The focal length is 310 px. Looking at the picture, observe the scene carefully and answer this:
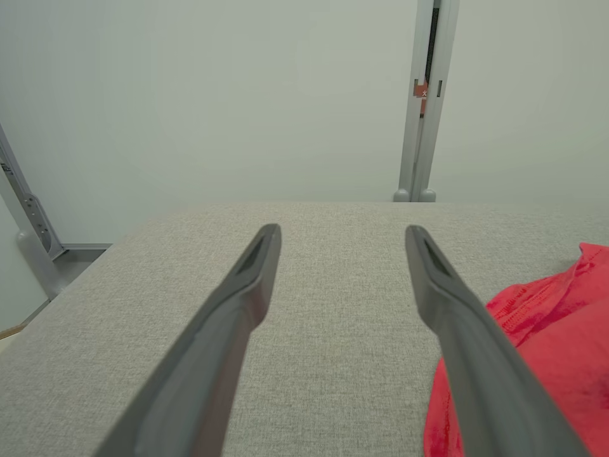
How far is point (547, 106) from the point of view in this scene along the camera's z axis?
0.638 metres

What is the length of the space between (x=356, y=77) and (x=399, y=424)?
25.37 inches

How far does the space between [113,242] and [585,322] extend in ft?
3.394

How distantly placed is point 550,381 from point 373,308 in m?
0.128

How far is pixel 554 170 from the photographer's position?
2.336 feet

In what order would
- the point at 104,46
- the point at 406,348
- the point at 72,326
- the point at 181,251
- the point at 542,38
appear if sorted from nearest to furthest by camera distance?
the point at 406,348
the point at 72,326
the point at 181,251
the point at 542,38
the point at 104,46

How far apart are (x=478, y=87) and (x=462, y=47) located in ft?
0.304

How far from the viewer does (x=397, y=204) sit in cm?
43.8

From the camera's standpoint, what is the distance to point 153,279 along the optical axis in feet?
1.078

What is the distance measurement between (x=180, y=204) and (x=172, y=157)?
0.420ft

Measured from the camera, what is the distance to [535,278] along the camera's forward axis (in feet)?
0.914

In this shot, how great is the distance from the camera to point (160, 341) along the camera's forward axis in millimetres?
259

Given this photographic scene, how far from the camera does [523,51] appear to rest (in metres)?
0.589

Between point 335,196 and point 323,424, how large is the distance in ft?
2.108

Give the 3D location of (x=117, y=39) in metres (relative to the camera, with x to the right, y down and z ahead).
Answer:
(-0.389, -0.394, 0.649)

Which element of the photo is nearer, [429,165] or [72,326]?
[72,326]

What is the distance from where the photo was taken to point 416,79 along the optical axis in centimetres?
64.0

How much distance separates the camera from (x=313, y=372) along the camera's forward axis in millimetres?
221

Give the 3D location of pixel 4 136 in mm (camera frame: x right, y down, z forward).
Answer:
(-737, -227, 778)

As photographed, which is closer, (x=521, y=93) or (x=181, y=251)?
(x=181, y=251)

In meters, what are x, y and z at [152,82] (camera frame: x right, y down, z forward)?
(-0.332, -0.320, 0.689)

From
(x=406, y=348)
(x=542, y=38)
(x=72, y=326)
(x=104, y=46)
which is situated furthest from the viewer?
(x=104, y=46)

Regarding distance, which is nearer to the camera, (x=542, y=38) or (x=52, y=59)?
(x=542, y=38)
